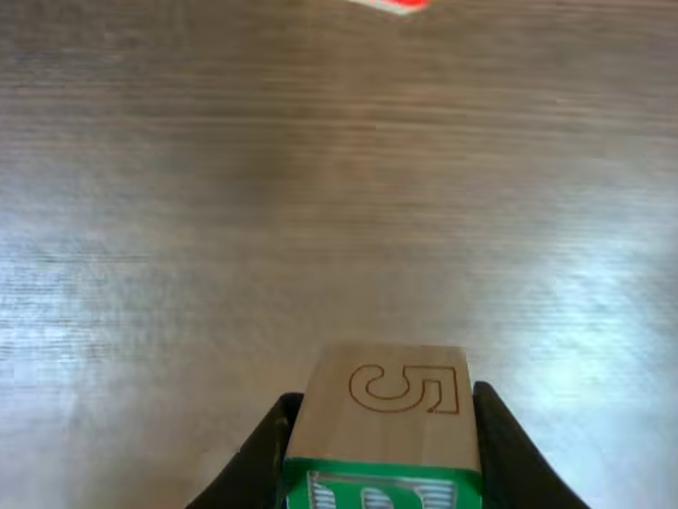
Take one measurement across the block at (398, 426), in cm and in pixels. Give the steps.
True size ≈ 3.0 cm
Endpoints: (295, 426), (475, 426)
Apparent size = 475 − 295 = 180 px
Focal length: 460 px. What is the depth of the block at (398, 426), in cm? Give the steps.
Depth = focal length × true size / apparent size = 460 × 3.0 / 180 = 7.7 cm
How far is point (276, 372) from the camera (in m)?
0.167
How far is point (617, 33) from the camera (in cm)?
12.3
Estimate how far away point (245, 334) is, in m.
0.160
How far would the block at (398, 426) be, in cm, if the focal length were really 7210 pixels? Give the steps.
Depth = focal length × true size / apparent size = 7210 × 3.0 / 180 = 120.2 cm
